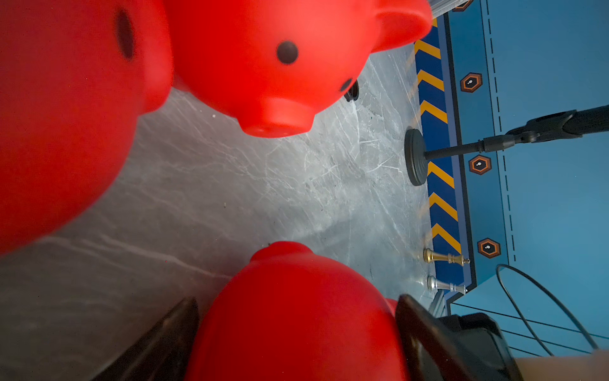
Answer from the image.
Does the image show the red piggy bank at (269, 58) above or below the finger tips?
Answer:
above
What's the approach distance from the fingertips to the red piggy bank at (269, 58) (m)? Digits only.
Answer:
0.019
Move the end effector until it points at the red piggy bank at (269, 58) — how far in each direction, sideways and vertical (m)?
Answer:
left 0.009 and up 0.092
